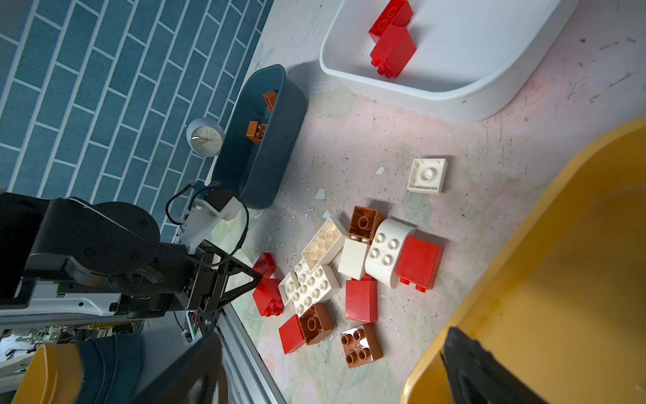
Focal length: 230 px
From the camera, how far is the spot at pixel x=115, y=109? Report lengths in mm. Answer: About 551 mm.
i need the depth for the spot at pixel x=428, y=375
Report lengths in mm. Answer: That's 152 mm.
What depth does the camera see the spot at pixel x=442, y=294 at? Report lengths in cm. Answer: Depth: 20.8 cm.
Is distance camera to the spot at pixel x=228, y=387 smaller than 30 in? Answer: Yes.
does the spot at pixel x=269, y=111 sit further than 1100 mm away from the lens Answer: No.
